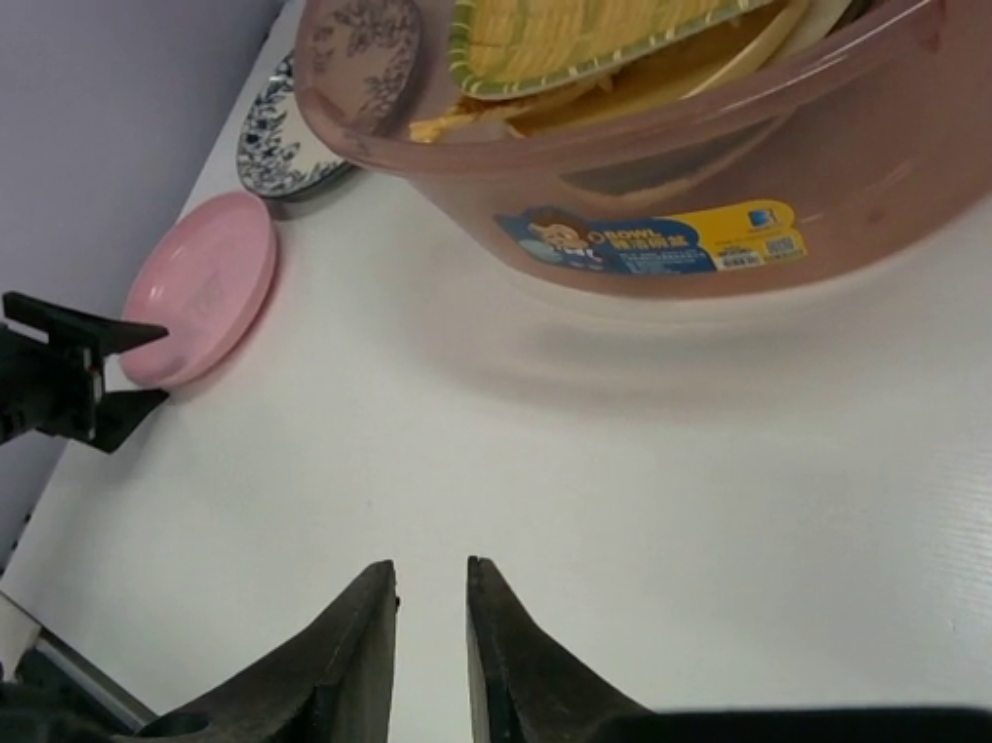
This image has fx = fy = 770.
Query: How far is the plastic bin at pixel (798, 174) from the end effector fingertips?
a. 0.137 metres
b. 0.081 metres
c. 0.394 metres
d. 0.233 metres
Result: d. 0.233 metres
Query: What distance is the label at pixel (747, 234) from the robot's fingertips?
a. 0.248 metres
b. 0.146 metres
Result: a. 0.248 metres
